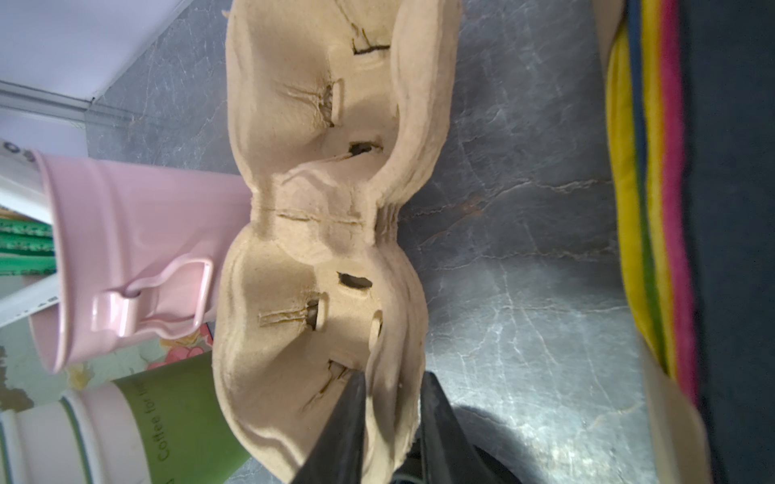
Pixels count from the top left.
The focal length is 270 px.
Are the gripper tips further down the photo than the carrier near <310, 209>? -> Yes.
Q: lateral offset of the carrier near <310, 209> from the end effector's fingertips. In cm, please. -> 3.2 cm to the left.
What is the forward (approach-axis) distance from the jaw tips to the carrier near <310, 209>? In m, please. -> 0.041 m.
